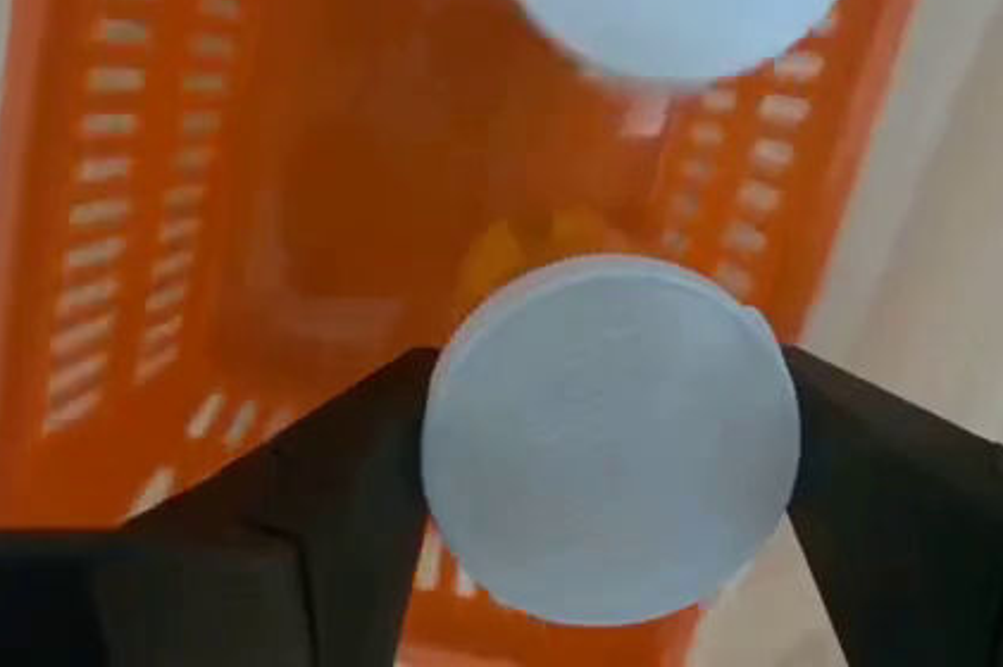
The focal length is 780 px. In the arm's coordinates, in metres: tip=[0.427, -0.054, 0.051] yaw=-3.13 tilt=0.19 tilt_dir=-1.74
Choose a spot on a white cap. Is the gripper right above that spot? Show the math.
White cap: pixel (613, 432)
Where the gripper would land: (602, 375)
Gap right in the picture ~ -0.001 m
Gap up in the picture ~ 0.000 m
Picture right, in the arm's axes = (cos(yaw), sin(yaw)) = (cos(-3.13), sin(-3.13)) = (-1.000, -0.012)
Picture up, in the arm's axes = (-sin(yaw), cos(yaw)) = (0.012, -1.000)
Move = gap right * picture right + gap up * picture up = -0.001 * (-1.000, -0.012) + 0.000 * (0.012, -1.000) = (0.001, 0.000) m
Target = tip + move = (0.427, -0.054) + (0.001, 0.000) = (0.428, -0.054) m
Distance to move = sqrt(0.001**2 + 0.000**2) = 0.001 m
Lined up (within 0.02 m)? 0.001 < 0.02, so yes
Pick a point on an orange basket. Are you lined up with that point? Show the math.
Orange basket: pixel (306, 132)
Where the gripper would land: (602, 375)
Gap right in the picture ~ -0.054 m
Gap up in the picture ~ 0.033 m
Picture right, in the arm's axes = (cos(yaw), sin(yaw)) = (cos(-3.13), sin(-3.13)) = (-1.000, -0.012)
Picture up, in the arm's axes = (-sin(yaw), cos(yaw)) = (0.012, -1.000)
Move = gap right * picture right + gap up * picture up = -0.054 * (-1.000, -0.012) + 0.033 * (0.012, -1.000) = (0.054, -0.032) m
Target = tip + move = (0.427, -0.054) + (0.054, -0.032) = (0.481, -0.086) m
Distance to move = sqrt(0.054**2 + (-0.032)**2) = 0.063 m
Lined up (within 0.02 m)? 0.063 >= 0.02, so no
